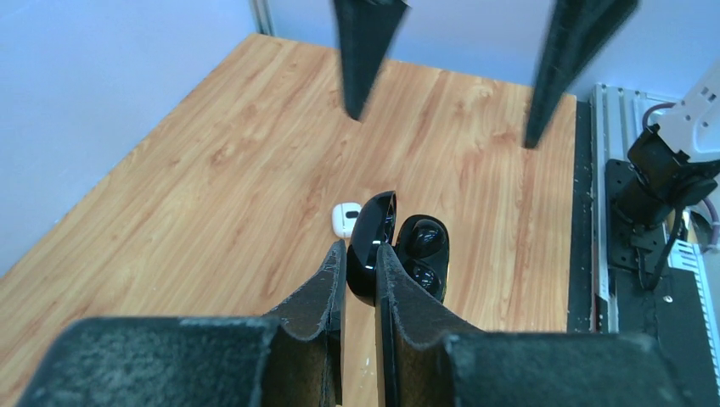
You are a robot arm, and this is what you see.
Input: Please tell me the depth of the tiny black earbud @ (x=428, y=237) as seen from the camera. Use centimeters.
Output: About 15.8cm from the camera.
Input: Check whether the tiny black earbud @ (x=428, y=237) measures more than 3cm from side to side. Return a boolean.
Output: false
